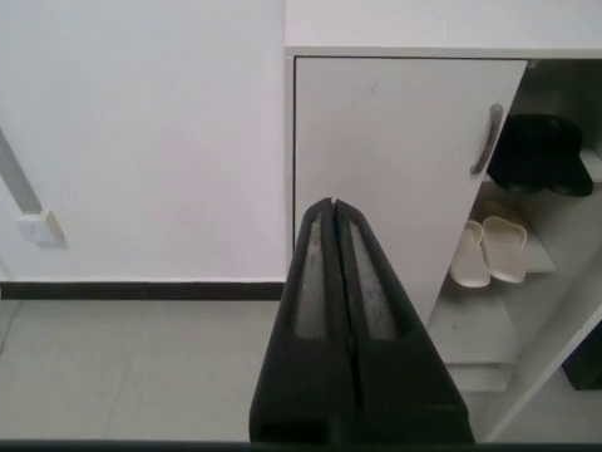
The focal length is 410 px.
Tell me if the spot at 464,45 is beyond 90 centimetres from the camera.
no
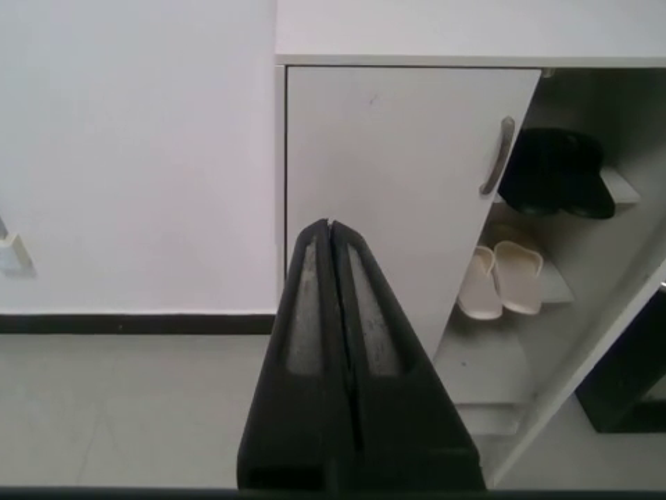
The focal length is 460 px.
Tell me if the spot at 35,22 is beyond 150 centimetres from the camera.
no
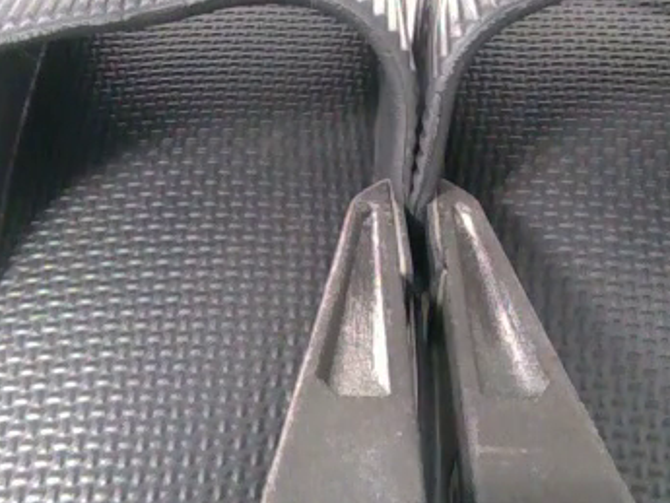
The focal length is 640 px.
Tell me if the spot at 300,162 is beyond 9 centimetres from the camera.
yes
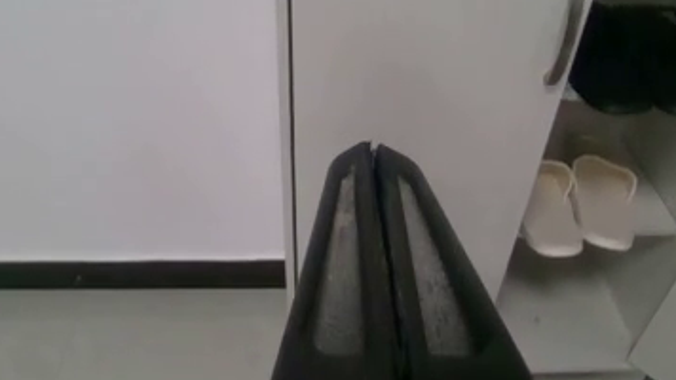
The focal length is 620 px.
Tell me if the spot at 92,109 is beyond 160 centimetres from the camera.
no
